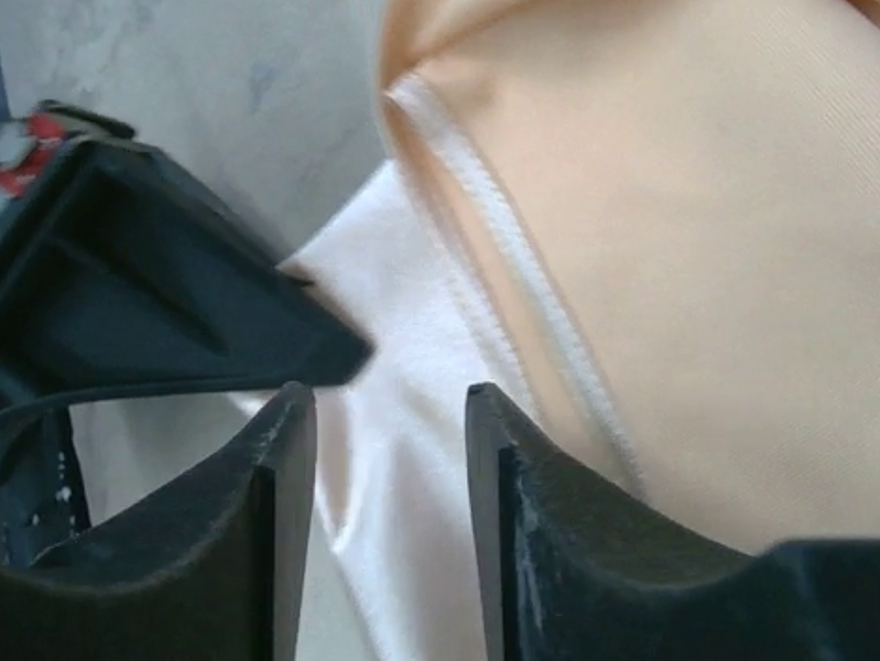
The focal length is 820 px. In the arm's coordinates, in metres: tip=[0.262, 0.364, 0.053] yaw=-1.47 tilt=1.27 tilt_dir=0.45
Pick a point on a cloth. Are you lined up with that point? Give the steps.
Cloth: at (800, 307)
Spot straight below the gripper: (524, 413)
Error right in the picture ≈ 0.060 m
Error up in the picture ≈ 0.013 m
Picture right, in the arm's axes = (cos(yaw), sin(yaw)) = (cos(-1.47), sin(-1.47)) = (0.101, -0.995)
Picture up, in the arm's axes = (-sin(yaw), cos(yaw)) = (0.995, 0.101)
Move = error right × picture right + error up × picture up = 0.060 × (0.101, -0.995) + 0.013 × (0.995, 0.101) = (0.019, -0.058) m
Goal = tip + move = (0.262, 0.364) + (0.019, -0.058) = (0.281, 0.306) m
Length of the move = √(0.019² + (-0.058)²) = 0.061 m
Lined up (within 0.02 m)? 0.061 ≥ 0.02, so no
